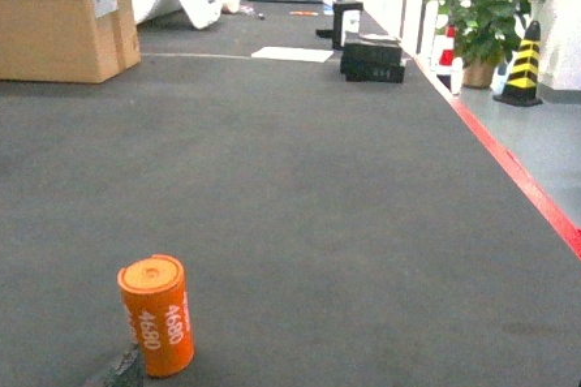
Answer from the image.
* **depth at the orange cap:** 362 millimeters
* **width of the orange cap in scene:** 41 millimeters
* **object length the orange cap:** 90 millimeters
